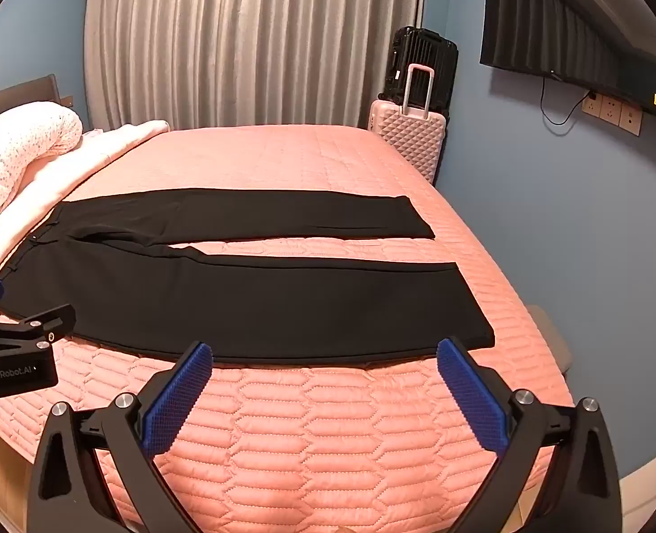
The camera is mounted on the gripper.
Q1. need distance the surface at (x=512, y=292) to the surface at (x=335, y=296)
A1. 0.292 meters

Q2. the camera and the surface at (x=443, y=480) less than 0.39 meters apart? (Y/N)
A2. Y

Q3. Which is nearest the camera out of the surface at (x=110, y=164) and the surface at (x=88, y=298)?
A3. The surface at (x=88, y=298)

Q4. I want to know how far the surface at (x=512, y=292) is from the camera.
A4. 0.370 meters

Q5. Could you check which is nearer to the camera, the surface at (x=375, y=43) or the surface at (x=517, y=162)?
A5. The surface at (x=517, y=162)

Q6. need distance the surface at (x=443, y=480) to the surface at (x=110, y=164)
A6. 1.112 meters

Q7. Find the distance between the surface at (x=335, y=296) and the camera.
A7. 0.315 meters

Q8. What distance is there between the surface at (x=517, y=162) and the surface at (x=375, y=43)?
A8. 1.066 meters

